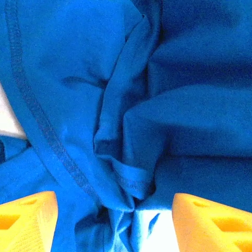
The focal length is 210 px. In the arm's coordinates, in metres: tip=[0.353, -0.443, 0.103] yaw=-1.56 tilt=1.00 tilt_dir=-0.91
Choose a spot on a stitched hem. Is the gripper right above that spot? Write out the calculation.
Stitched hem: at (27, 100)
Going straight down, the gripper lands at: (31, 183)
Offset right in the image: about -0.007 m
Offset up in the image: about 0.055 m
Image right, in the arm's axes = (cos(yaw), sin(yaw)) = (cos(-1.56), sin(-1.56)) = (0.011, -1.000)
Image up, in the arm's axes = (-sin(yaw), cos(yaw)) = (1.000, 0.011)
Move = offset right * image right + offset up * image up = -0.007 * (0.011, -1.000) + 0.055 * (1.000, 0.011) = (0.055, 0.008) m
Goal = tip + move = (0.353, -0.443) + (0.055, 0.008) = (0.408, -0.435) m
Length of the move = sqrt(0.055^2 + 0.008^2) = 0.056 m
Lined up (within 0.02 m)? 0.056 >= 0.02, so no
